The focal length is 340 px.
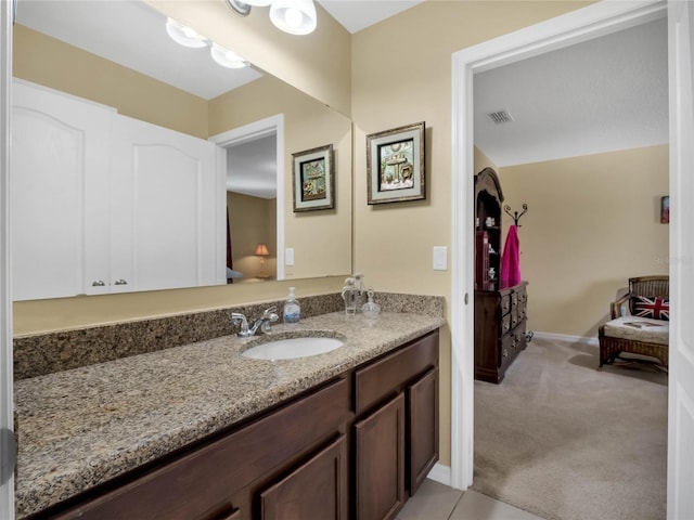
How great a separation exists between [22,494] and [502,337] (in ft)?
10.7

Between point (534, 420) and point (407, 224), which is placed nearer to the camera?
point (407, 224)

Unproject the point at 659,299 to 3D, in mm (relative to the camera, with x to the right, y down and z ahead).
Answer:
(3355, 424, 3623)

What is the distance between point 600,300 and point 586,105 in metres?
2.61

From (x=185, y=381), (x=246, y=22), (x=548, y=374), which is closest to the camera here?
(x=185, y=381)

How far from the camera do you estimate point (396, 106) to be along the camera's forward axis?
192 centimetres

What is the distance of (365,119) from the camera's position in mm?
2045

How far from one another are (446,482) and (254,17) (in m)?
2.44

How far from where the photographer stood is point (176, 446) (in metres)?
0.62

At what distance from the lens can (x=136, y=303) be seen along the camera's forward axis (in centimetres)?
113

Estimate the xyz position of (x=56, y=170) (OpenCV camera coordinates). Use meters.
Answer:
(-0.80, -0.25, 0.93)

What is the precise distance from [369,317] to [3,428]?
1.46m

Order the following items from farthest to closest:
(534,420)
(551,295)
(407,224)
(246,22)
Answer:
(551,295), (534,420), (407,224), (246,22)

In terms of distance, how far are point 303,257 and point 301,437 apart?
1050 millimetres

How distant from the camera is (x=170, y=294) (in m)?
1.24

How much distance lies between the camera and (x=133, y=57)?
112 centimetres

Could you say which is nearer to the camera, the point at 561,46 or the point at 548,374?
the point at 561,46

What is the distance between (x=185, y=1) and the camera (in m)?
1.26

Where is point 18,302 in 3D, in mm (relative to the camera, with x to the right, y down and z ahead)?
(-867, 113, 893)

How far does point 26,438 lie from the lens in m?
0.58

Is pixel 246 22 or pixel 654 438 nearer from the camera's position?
pixel 246 22

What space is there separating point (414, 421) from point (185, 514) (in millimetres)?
1063

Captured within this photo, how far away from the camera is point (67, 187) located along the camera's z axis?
0.95 m
